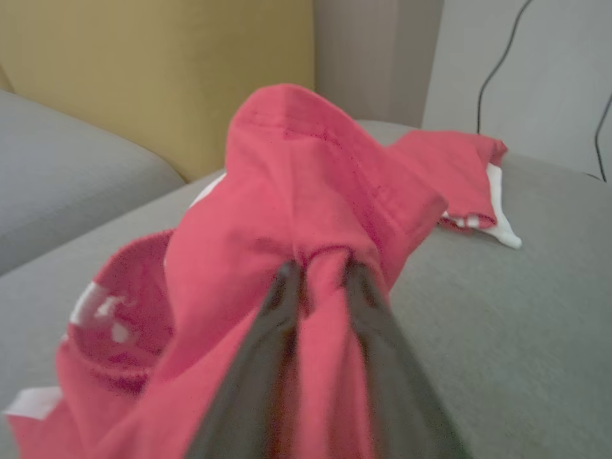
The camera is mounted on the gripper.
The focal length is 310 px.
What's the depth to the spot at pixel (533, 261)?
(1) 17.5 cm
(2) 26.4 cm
2
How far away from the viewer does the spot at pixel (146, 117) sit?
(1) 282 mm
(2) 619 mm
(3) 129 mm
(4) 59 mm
2
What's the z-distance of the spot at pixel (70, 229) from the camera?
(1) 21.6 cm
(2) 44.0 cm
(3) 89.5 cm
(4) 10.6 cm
2
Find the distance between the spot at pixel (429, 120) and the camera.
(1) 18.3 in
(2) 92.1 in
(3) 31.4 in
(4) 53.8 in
3
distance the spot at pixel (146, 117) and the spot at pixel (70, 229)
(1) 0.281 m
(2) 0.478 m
1
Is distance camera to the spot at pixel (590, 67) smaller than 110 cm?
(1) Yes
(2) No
1
